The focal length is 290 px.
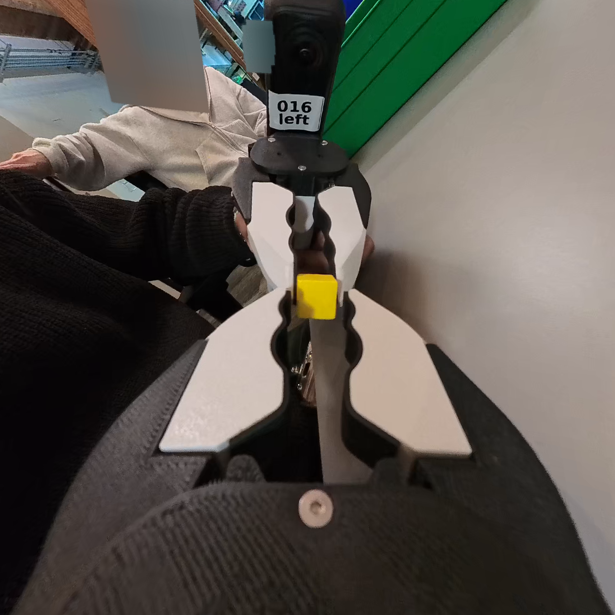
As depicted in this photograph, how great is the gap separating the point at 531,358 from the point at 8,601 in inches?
11.01

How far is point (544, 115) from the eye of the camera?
18.7 cm

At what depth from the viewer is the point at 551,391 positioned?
0.11 meters

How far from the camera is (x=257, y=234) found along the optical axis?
16.8 centimetres

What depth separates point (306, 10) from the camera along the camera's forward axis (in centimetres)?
15.3

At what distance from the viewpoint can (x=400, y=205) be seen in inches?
10.04

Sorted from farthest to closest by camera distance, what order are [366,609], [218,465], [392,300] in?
[392,300] → [218,465] → [366,609]

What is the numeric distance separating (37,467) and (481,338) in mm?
270

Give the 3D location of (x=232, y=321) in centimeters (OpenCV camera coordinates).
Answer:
(-2.7, 0.5, 10.5)

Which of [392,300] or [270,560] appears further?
[392,300]

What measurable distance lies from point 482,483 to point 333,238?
14.1 centimetres

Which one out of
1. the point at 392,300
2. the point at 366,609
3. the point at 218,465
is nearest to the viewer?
the point at 366,609

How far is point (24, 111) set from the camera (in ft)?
10.83

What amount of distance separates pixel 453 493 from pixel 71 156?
2.984 ft

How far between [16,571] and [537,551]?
244 millimetres

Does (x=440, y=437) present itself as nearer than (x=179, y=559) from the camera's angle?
No

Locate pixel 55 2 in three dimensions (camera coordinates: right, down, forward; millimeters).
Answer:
(-1101, -1340, 1323)

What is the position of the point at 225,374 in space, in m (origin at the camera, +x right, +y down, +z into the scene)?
(-0.023, 0.019, 0.083)

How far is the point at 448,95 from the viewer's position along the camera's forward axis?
0.993ft

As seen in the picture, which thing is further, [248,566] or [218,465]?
[218,465]

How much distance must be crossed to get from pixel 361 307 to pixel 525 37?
33.2 cm

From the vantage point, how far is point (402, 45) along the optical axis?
33.3cm

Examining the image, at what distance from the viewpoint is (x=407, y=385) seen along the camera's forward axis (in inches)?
3.11
